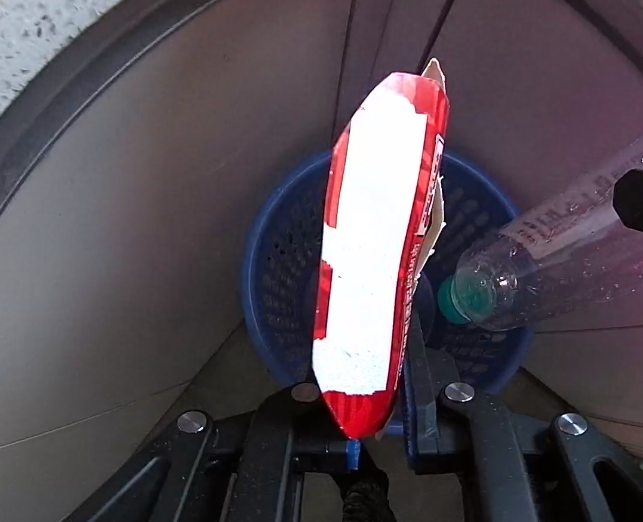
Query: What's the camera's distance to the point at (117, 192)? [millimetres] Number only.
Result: 170
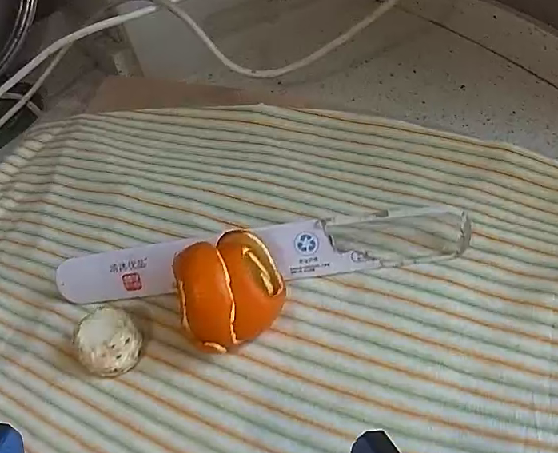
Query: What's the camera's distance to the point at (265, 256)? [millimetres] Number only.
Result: 223
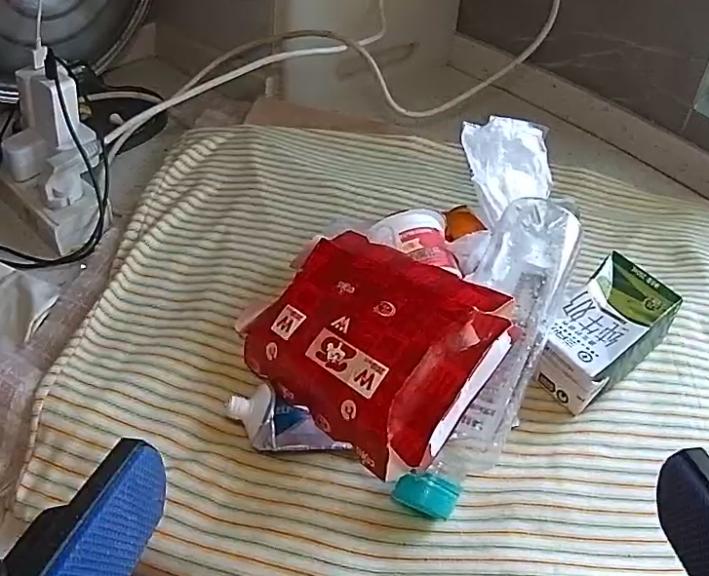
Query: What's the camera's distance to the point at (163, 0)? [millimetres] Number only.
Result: 674
